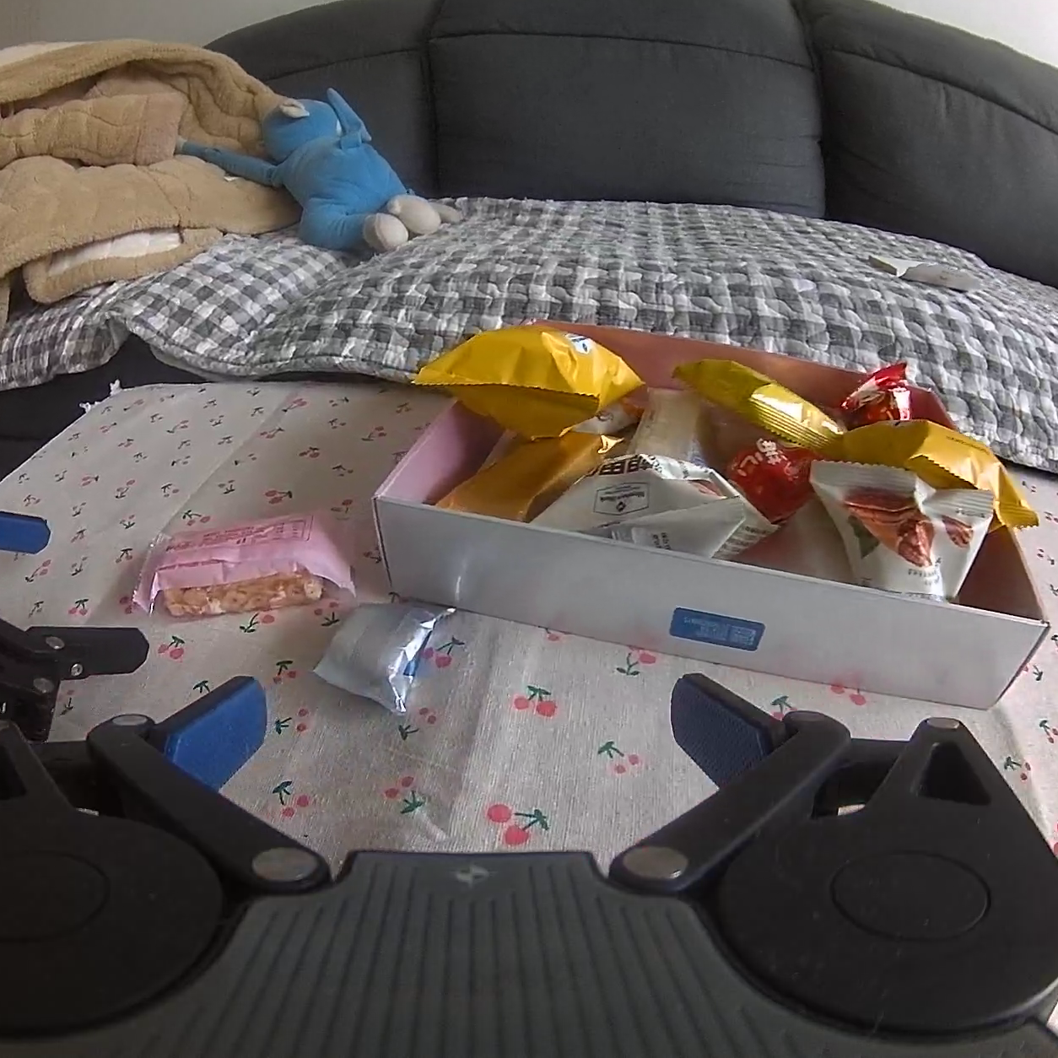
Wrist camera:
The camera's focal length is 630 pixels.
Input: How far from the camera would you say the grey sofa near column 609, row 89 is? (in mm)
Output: Maybe 683 mm.
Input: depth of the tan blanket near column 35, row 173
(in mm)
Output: Estimated at 553 mm.
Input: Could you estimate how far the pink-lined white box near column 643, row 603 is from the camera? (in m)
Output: Roughly 0.204 m from the viewpoint.
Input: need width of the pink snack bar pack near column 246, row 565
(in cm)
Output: The pink snack bar pack near column 246, row 565: about 3.7 cm.
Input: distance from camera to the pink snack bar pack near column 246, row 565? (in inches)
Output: Roughly 9.5 in.
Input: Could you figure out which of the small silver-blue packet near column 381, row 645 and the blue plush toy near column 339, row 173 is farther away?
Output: Farther: the blue plush toy
